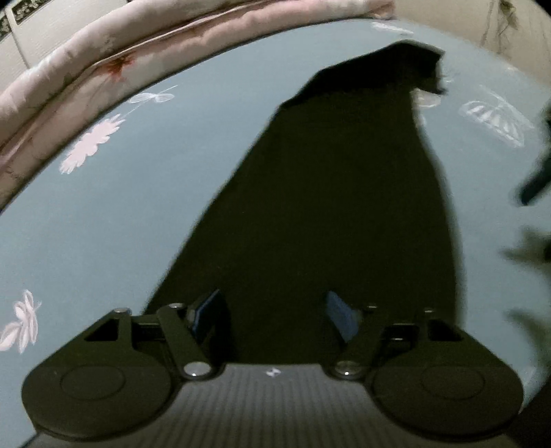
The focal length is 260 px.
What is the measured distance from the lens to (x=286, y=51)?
470mm

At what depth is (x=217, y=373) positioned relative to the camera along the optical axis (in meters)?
0.063

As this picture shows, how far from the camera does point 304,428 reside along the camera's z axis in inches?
1.64

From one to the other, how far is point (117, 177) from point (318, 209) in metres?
0.259

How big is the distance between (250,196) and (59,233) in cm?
26.0

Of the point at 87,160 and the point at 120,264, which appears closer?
the point at 120,264

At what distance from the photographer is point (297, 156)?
9.74 inches

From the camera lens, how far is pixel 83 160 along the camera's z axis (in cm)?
33.2

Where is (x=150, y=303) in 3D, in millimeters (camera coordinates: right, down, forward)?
(-100, 56, 189)

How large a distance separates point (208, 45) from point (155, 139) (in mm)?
314

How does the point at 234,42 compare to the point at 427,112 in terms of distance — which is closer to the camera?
the point at 427,112

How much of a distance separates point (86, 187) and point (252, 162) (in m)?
0.243

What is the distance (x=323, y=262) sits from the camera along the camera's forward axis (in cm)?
18.6

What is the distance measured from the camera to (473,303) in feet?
0.513

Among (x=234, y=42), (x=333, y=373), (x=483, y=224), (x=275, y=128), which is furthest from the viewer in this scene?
(x=234, y=42)

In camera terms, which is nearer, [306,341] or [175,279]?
[306,341]

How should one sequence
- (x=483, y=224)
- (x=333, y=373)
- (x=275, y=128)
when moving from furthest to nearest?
(x=275, y=128)
(x=483, y=224)
(x=333, y=373)

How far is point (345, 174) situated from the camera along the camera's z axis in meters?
0.229

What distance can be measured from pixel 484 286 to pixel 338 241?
0.468 feet

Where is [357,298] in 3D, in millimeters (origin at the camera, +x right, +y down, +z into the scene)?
(59, 44, 167)

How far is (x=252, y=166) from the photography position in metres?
0.253

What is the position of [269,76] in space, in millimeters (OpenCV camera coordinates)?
(-5, -279, 392)

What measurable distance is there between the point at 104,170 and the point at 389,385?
1.285ft
